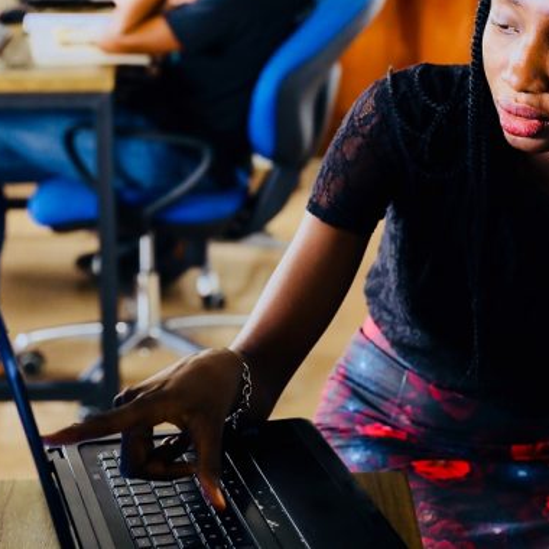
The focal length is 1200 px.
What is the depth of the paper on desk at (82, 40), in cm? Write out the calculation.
Opposite edges: (31, 59), (150, 58)
Actual size ≈ 23.3 cm
Apparent size = √((150 − 31)² + (59 − 58)²) = 119 px
Depth = focal length × actual size / apparent size = 1200 × 23.3 / 119 = 235.0 cm
